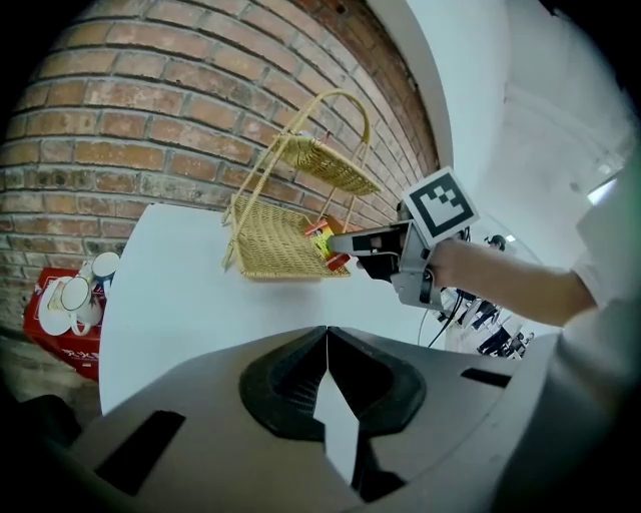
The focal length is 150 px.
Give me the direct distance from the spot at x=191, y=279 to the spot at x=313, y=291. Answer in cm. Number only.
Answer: 21.3
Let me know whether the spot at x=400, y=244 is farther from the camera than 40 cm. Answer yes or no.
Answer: no
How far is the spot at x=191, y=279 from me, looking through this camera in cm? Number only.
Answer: 17.3
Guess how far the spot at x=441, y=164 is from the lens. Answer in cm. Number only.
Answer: 73.9
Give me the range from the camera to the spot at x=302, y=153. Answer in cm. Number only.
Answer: 15.9
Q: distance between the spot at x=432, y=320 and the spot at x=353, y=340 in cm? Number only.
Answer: 57.6
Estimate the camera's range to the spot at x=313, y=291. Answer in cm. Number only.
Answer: 29.8
